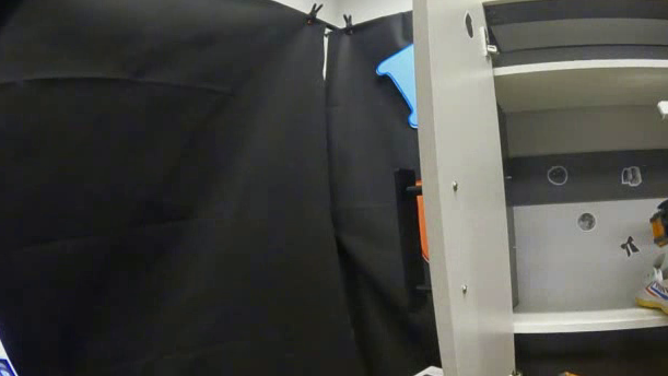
**Please tell me the depth of pixel <445, 325> as seen from the camera. Report lengths in metres. Answer in JSON.**
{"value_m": 0.224}

**Work out how far pixel <477, 63> is from the camera's viewpoint. Report lengths in metres. Answer in JSON.**
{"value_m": 0.371}

**What is the depth value of pixel <370, 353>? Report lengths in metres. Answer in JSON.**
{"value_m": 1.036}

**For this image, determine the depth of pixel <259, 316>. Report lengths in metres. Answer in JSON.**
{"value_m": 0.832}

**How far from the camera would you say pixel <218, 300> is? Report lengths in metres. Answer in JSON.**
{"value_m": 0.777}

**How far away from the viewer does pixel <621, 40> sit? Report lengths in metres. Answer in JSON.**
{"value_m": 0.479}

**Pixel <445, 325> from pixel <477, 63>, distance? Report lengths in metres. Answer in JSON.**
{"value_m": 0.331}

**Depth to pixel <600, 198>, please. Report lengths in metres. Answer in JSON.**
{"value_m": 0.530}

